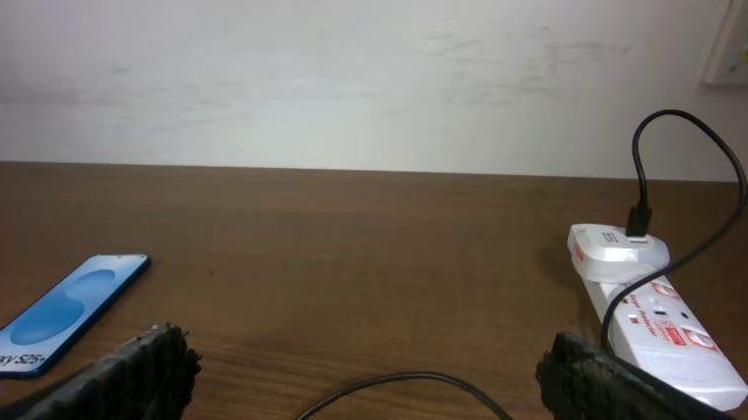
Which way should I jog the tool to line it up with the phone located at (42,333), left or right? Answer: Left
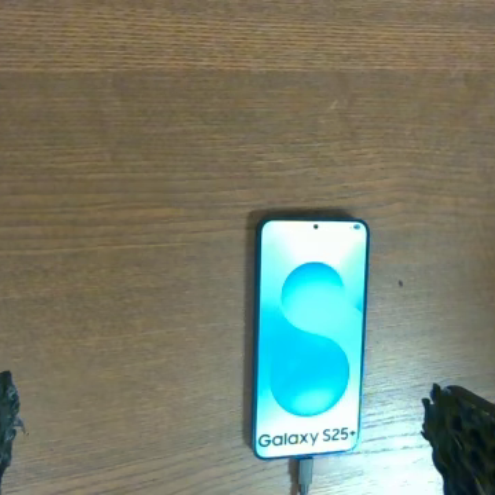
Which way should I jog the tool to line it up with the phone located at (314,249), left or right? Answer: Right
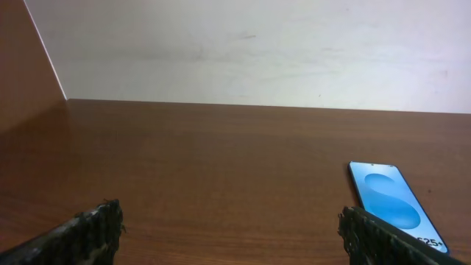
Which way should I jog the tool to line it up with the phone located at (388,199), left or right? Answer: Right
